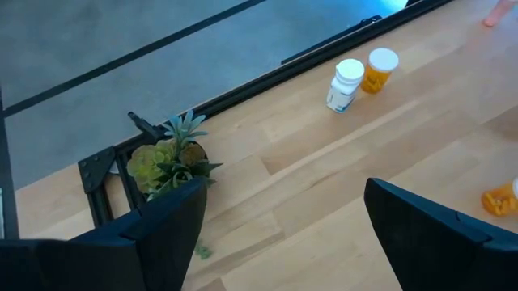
To place the potted plant at the orange bottle at (500, 197), the robot would have to move it horizontally to the right in the image.
camera-frame move from the potted plant at (166, 162) to the white cap at (384, 59): 31.4 centimetres to the right, 16.0 centimetres up and 8.7 centimetres forward
In this photo, the way the potted plant must go, left or right, to reach the white bottle at (346, 82) is right.
Toward the white bottle at (346, 82), the orange bottle at (500, 197) must move in the image in this vertical direction: up.
